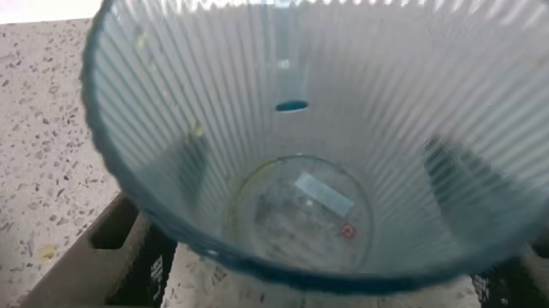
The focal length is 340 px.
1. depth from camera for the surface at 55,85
19.1 cm.
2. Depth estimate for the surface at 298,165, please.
16.6 cm.
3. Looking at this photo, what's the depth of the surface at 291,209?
15.6 cm.
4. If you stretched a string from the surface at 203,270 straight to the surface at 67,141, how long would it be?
9.7 cm.
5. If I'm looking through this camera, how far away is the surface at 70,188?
16.1 cm.
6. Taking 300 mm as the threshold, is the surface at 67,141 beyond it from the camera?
No.
